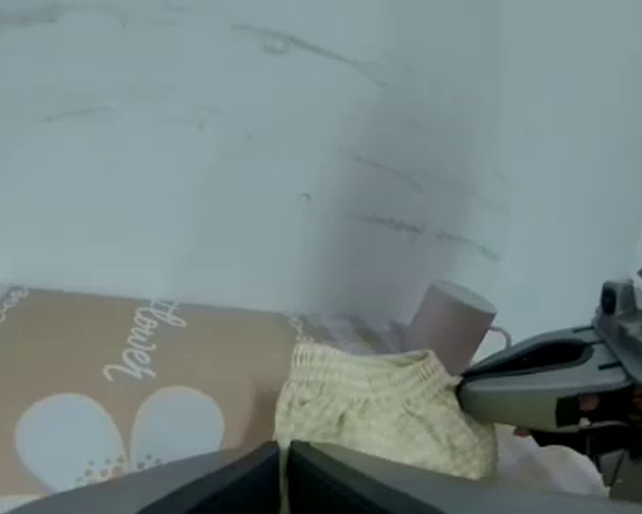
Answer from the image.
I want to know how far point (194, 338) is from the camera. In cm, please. 23.1 centimeters, roughly.
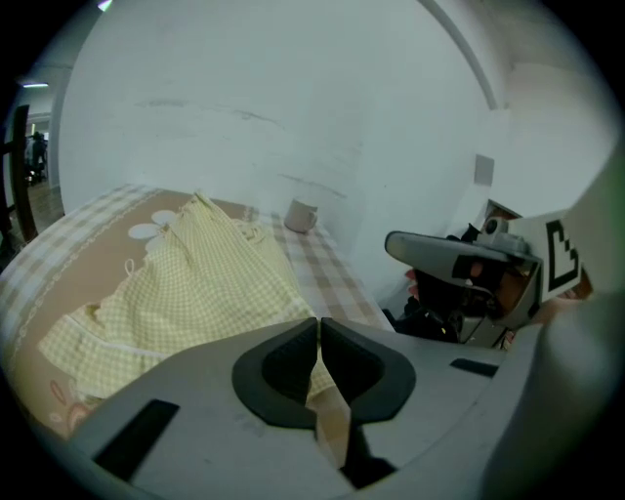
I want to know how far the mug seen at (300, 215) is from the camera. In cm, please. 41.5 centimeters, roughly.
